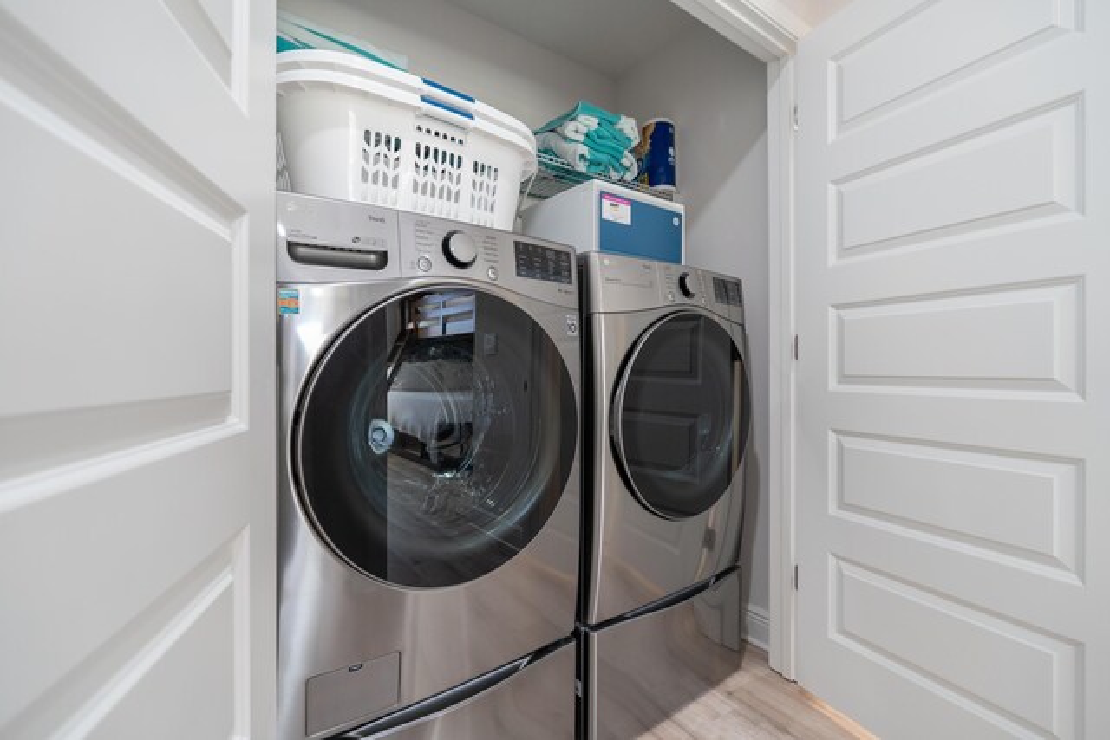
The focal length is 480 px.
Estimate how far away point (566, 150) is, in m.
1.57
